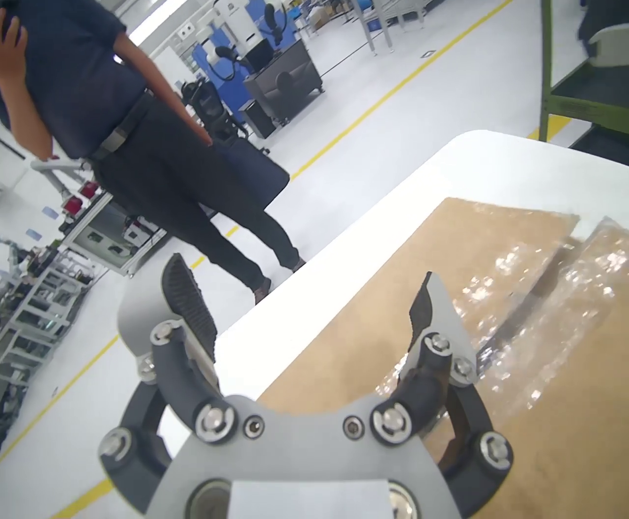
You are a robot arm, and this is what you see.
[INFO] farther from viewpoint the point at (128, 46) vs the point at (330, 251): The point at (128, 46)
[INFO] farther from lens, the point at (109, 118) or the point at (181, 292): The point at (109, 118)
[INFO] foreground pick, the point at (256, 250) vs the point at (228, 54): The point at (256, 250)
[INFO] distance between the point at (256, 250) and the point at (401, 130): 138.7 centimeters
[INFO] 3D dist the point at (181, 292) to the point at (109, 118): 94.0 centimeters
